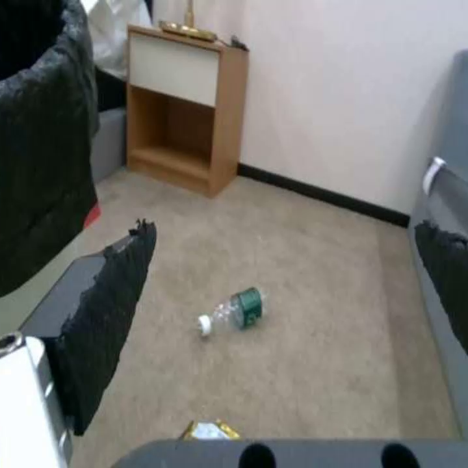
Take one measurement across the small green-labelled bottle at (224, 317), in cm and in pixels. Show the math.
True size ~ 16.5 cm
Opposite edges: (199, 329), (265, 300)
Size in the image = sqrt((265 - 199)**2 + (329 - 300)**2) = 72 px
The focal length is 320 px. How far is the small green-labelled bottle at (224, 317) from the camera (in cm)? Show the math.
Distance from the camera = focal length * true size / size in the image = 320 * 16.5 / 72 = 73.3 cm
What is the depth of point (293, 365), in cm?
69.3
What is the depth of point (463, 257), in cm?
9.8
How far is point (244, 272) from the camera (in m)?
0.934
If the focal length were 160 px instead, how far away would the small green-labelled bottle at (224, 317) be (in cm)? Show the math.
Distance from the camera = focal length * true size / size in the image = 160 * 16.5 / 72 = 36.7 cm
